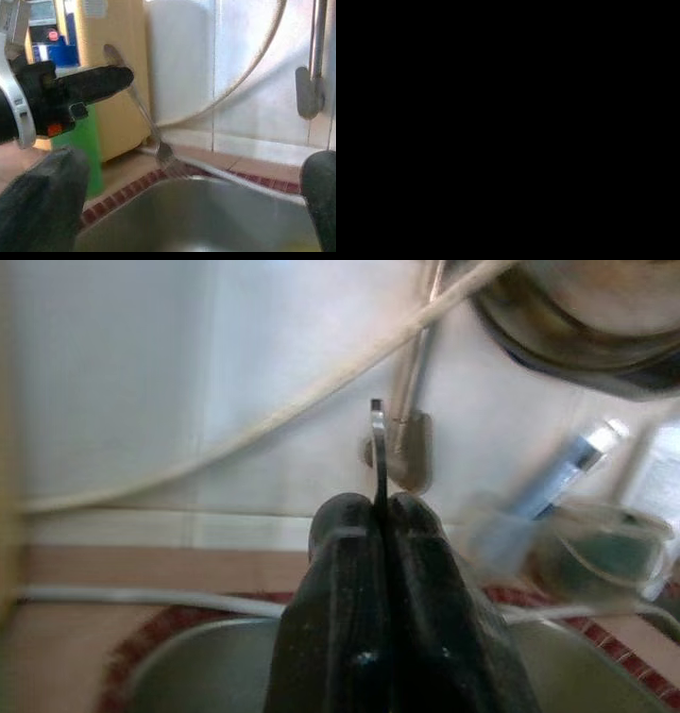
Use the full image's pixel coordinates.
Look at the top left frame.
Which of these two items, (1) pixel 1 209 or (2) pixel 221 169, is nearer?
(1) pixel 1 209

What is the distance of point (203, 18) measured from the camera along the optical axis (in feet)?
1.810

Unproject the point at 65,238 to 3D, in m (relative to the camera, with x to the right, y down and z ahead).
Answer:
(-0.025, 0.027, 0.078)

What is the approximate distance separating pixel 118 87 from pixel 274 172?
0.299m

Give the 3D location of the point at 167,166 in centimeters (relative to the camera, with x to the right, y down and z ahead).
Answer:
(0.0, 6.7, 54.1)

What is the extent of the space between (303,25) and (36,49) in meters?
0.398

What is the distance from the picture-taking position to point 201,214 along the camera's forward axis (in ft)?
1.724

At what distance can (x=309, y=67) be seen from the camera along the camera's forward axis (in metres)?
0.453

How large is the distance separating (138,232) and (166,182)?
0.290 feet

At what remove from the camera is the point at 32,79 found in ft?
0.886

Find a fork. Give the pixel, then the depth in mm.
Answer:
(154, 128), 640 mm

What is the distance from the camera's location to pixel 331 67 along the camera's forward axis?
1.519 feet

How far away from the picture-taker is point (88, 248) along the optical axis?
40.0 cm

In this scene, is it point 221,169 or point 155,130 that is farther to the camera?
point 155,130

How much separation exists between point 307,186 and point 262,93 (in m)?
0.451

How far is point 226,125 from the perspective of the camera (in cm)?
57.4

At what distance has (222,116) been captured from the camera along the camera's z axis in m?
0.575
